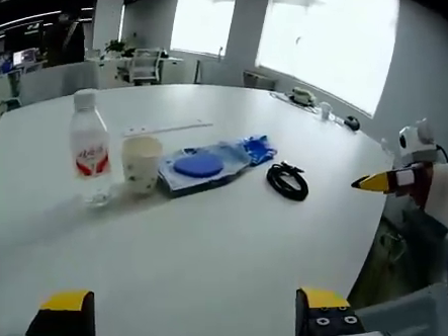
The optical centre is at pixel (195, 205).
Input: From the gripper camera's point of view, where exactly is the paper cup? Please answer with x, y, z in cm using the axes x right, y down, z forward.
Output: (-8.2, -5.2, 31.0)
